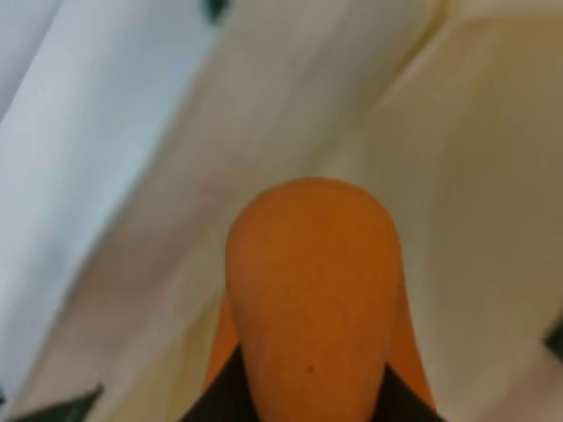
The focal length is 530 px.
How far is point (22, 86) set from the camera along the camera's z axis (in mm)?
573

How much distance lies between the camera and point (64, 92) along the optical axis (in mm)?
520

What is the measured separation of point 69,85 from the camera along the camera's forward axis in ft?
1.697

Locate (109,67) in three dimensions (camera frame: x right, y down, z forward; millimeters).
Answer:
(-156, -130, 484)

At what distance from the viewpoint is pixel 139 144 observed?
442mm

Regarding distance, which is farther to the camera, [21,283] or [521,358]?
[21,283]

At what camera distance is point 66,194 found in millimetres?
489

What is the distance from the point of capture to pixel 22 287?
1.655 ft

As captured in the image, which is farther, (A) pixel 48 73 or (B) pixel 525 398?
(A) pixel 48 73

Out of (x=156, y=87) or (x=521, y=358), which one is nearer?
(x=521, y=358)

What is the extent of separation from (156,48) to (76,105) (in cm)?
10.9

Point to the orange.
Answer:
(312, 290)

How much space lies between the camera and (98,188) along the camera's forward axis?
464 mm

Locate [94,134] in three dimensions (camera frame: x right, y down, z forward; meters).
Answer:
(-0.168, -0.068, 0.480)

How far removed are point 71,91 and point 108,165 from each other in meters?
0.105

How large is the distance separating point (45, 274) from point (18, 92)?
0.700 ft

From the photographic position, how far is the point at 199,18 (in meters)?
0.424
